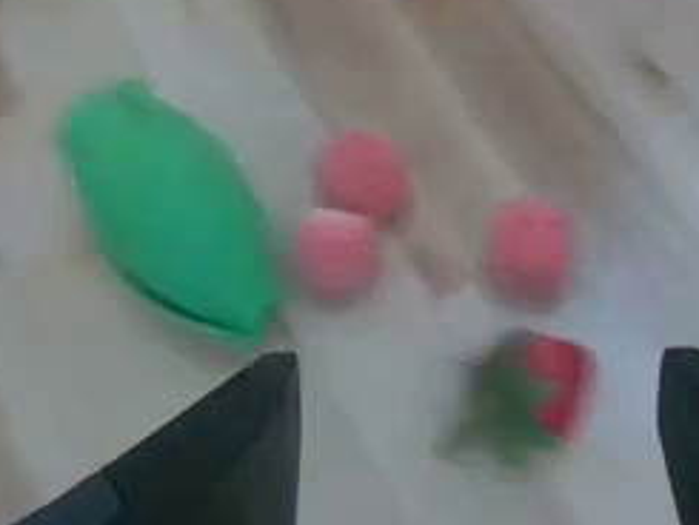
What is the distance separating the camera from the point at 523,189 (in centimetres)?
29.7

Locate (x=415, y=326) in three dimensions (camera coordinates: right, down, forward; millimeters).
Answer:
(21, 20, 290)

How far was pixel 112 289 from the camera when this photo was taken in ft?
1.02

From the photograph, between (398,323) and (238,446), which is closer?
(238,446)

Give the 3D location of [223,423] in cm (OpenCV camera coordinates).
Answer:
(-1.1, 1.5, 8.6)

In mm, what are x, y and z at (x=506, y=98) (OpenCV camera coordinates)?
(53, -55, 309)

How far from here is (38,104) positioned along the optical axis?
0.34m

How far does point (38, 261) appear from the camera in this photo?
0.32 m

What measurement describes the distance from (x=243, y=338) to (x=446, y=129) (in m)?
0.10

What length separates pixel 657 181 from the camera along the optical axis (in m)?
0.29

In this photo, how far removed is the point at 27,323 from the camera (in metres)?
0.31

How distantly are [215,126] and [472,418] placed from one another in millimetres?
134

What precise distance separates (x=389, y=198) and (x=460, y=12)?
0.08m

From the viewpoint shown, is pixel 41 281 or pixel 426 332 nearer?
pixel 426 332

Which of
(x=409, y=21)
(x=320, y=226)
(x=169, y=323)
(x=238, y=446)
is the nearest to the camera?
(x=238, y=446)

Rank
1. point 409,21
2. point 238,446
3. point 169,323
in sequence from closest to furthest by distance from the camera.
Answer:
1. point 238,446
2. point 169,323
3. point 409,21

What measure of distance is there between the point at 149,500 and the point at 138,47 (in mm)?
295

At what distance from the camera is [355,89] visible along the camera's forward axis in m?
0.32

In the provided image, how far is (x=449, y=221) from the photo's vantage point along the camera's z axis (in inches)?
11.76

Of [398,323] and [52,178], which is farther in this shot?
[52,178]

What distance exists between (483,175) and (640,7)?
82mm

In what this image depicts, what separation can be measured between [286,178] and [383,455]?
9.8 centimetres

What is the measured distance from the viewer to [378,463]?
279 millimetres
